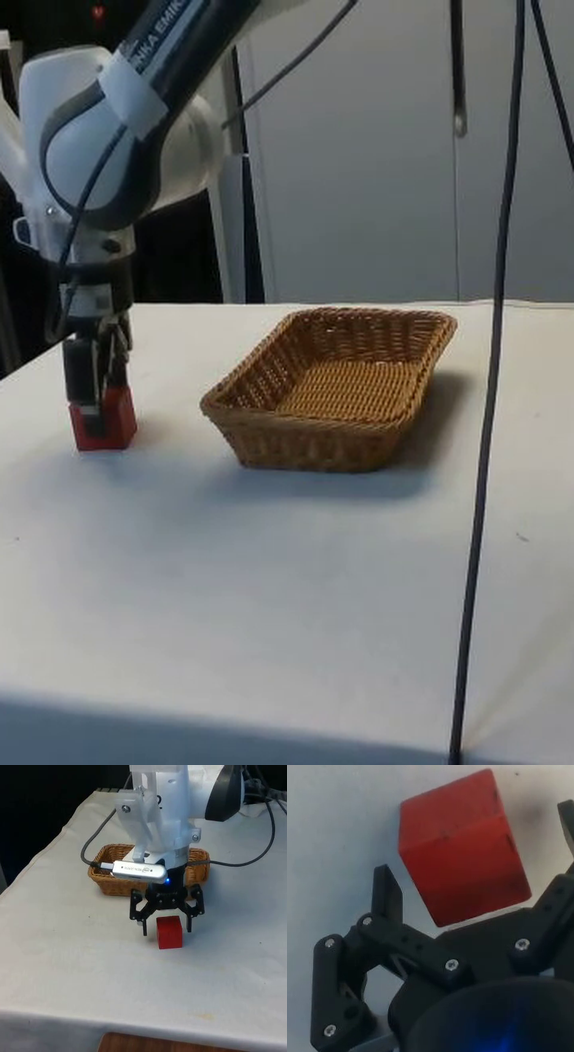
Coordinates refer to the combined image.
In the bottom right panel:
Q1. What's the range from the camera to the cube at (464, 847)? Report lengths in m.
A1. 0.212

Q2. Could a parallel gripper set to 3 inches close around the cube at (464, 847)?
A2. Yes.

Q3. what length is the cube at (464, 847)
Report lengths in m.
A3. 0.067

